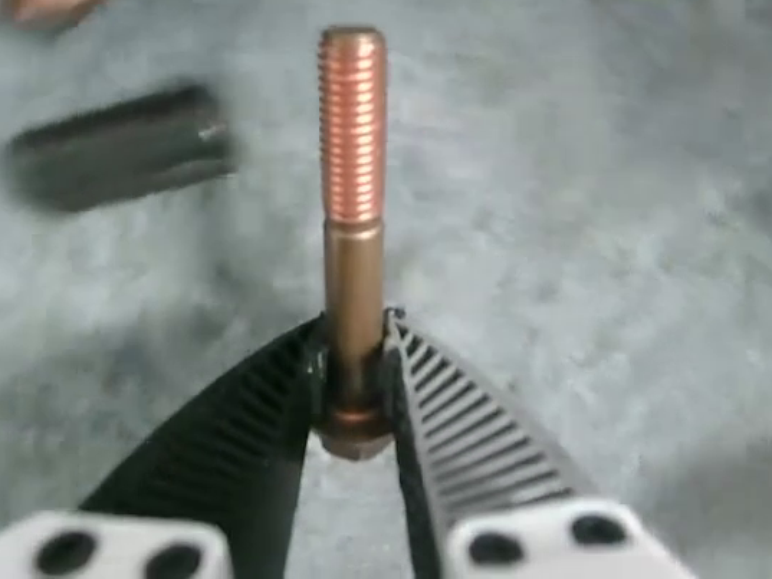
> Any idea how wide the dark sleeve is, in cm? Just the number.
1.9
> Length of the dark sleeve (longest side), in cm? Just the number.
4.5
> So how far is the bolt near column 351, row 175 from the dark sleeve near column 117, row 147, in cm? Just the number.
5.2
